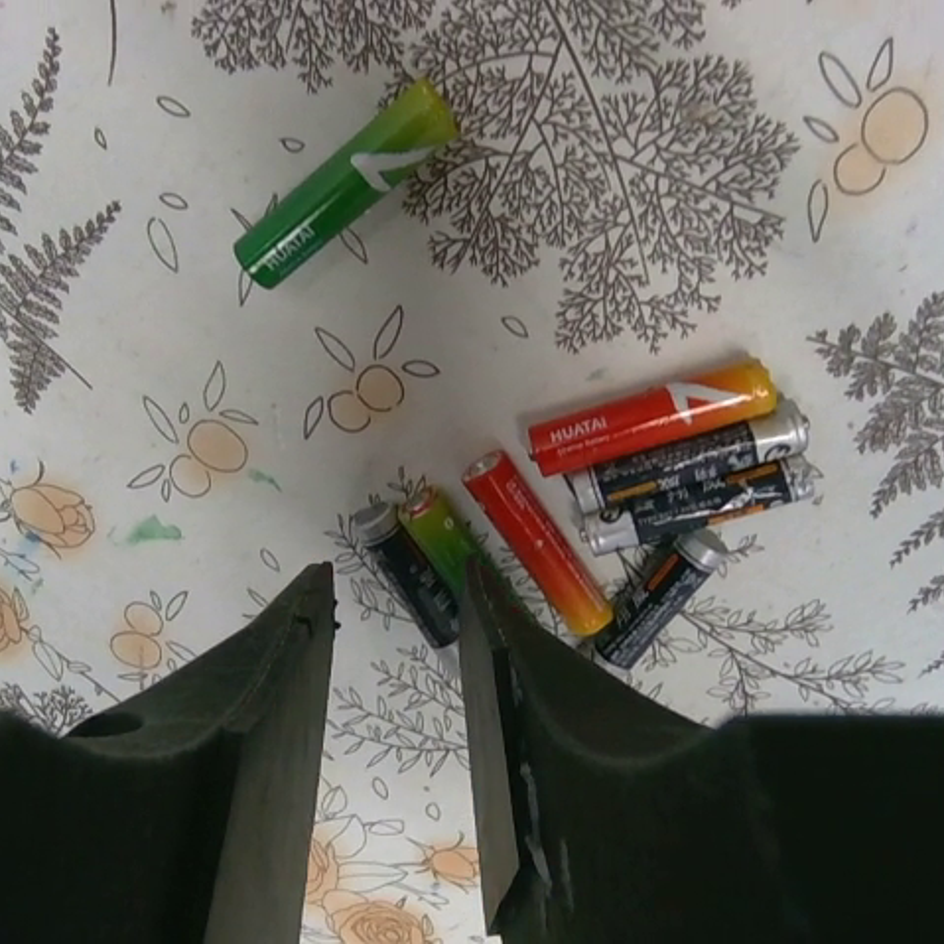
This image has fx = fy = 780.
Longest visible extent of the thin green battery seen at [412, 127]?
4.2 cm
How far away does the thin green battery seen at [412, 127] sit from the point where this was shot?
12.1 cm
